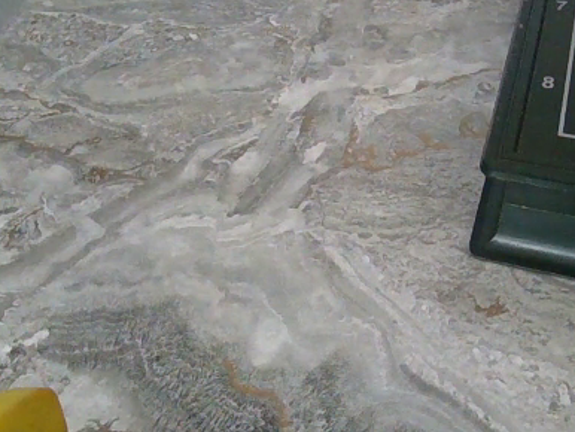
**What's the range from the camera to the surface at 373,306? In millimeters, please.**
About 174 mm from the camera.

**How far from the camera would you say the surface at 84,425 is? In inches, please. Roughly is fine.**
That's 7 in.

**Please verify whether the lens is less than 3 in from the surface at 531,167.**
no

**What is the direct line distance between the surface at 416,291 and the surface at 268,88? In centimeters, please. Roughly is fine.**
Approximately 11 cm.

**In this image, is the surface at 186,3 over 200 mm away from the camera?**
yes

